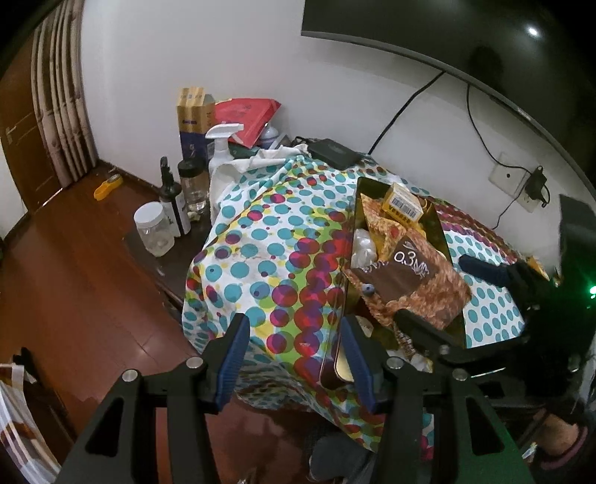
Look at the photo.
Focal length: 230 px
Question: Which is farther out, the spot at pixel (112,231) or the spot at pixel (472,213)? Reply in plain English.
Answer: That's the spot at pixel (112,231).

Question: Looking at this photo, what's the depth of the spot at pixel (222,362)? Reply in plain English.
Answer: That's 7.7 cm.

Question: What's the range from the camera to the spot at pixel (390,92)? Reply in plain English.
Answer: Approximately 39.1 cm.

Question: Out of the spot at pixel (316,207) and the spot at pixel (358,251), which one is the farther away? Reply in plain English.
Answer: The spot at pixel (316,207), by depth.

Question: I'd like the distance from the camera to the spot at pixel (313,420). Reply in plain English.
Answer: That's 65.5 cm.

